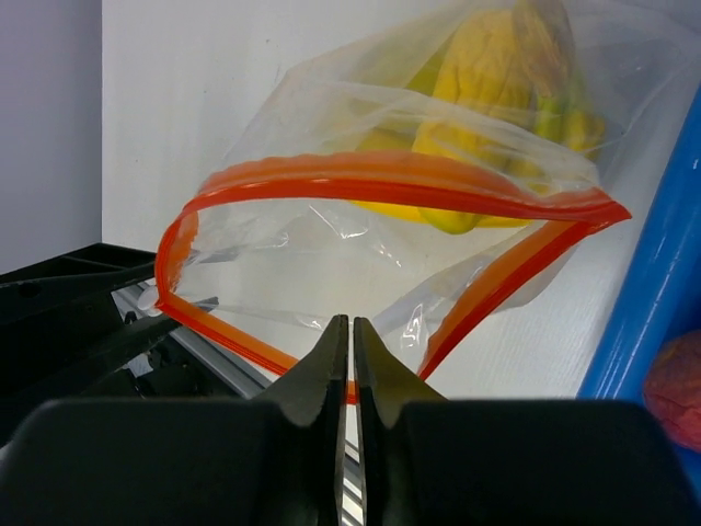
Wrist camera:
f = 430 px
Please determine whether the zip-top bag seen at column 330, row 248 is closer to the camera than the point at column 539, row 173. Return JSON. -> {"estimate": false}
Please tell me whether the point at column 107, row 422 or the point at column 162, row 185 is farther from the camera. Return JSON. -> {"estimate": "point at column 162, row 185"}
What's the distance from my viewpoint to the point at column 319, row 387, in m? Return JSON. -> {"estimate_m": 0.084}
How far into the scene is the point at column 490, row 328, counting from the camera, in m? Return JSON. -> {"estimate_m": 0.321}
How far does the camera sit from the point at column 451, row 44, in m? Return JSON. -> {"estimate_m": 0.282}
